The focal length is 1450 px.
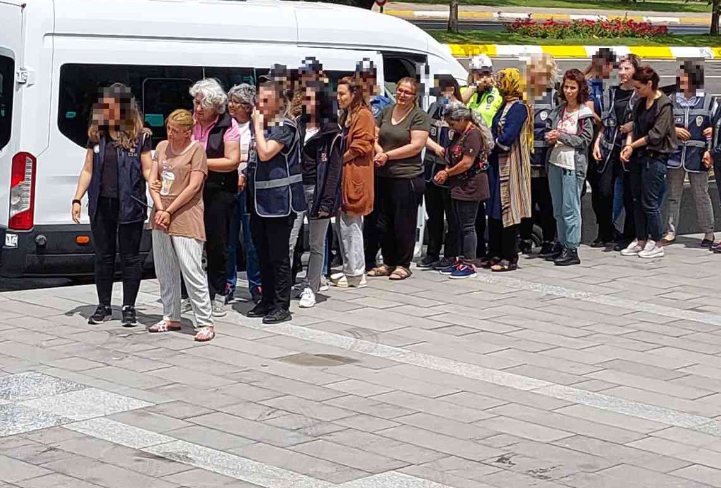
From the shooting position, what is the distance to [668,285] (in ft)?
39.1

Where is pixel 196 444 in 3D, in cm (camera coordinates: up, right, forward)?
(-102, -83, 742)

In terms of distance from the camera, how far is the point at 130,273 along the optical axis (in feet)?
33.0

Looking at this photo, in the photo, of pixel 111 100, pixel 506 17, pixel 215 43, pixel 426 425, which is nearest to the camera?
pixel 426 425

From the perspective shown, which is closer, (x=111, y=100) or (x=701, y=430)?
(x=701, y=430)

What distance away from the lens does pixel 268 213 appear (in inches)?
401

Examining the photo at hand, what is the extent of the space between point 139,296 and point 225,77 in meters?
2.00

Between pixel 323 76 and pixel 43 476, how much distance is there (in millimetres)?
4823

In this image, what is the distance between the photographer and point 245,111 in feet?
34.2

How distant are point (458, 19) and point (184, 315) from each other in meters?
35.5

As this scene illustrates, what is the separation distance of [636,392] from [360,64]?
4330mm

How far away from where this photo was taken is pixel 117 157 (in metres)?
9.85

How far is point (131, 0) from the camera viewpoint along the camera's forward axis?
11501 mm

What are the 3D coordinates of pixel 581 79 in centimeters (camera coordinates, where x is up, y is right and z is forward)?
(143, 191, 1248)

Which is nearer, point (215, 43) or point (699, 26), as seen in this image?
point (215, 43)

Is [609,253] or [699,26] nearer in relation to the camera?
[609,253]

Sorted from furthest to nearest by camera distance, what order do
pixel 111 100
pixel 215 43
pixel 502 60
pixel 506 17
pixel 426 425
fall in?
1. pixel 506 17
2. pixel 502 60
3. pixel 215 43
4. pixel 111 100
5. pixel 426 425

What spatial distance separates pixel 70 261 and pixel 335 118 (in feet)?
7.91

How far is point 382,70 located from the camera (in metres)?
12.9

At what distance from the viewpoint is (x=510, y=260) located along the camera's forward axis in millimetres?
12330

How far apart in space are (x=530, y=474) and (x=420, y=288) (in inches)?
184

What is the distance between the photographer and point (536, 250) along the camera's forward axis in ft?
43.9

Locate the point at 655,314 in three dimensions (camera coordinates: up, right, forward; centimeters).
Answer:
(-53, 222, 1085)
